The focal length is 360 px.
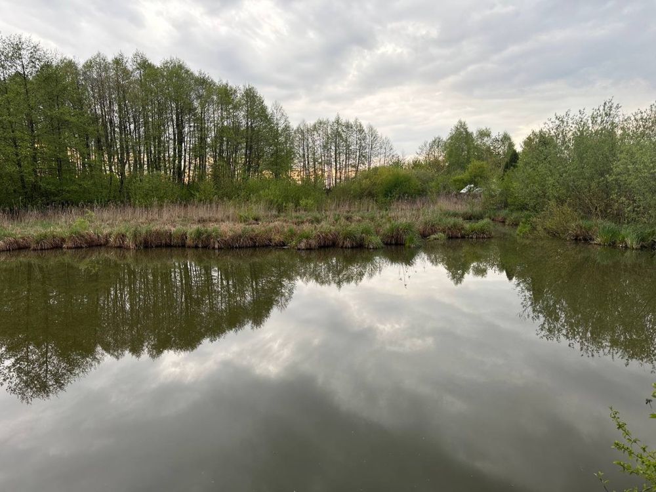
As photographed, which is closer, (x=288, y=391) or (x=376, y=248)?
(x=288, y=391)

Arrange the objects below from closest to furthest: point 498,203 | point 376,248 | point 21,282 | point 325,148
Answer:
point 21,282, point 376,248, point 498,203, point 325,148

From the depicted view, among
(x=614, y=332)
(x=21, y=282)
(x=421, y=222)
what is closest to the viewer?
(x=614, y=332)

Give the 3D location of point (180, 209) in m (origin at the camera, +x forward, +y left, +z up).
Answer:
(15.53, 6.30, 1.56)

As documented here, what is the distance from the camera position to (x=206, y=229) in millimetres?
11430

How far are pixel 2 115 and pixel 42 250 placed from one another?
9.19 m

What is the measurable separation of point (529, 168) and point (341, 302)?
15575mm

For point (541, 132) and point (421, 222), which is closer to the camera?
point (421, 222)

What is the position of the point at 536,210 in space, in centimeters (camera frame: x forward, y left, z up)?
(1816, -1046, 179)

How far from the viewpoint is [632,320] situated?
4984 millimetres

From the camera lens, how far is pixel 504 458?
234 centimetres

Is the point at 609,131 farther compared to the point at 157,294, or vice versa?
the point at 609,131

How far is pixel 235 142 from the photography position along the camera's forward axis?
24.3m

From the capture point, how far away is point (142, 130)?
21984mm

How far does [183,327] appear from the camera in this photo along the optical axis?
16.0 feet

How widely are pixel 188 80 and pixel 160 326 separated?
2208cm

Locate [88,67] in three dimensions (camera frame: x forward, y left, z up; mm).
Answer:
(20234, 13373, 9970)

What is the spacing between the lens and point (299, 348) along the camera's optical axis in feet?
13.7

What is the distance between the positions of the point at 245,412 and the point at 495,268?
751cm

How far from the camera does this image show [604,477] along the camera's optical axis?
217 centimetres

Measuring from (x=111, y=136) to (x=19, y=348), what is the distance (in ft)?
67.8

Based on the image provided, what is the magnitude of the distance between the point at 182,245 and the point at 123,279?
14.4ft

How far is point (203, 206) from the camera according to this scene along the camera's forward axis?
15398 mm
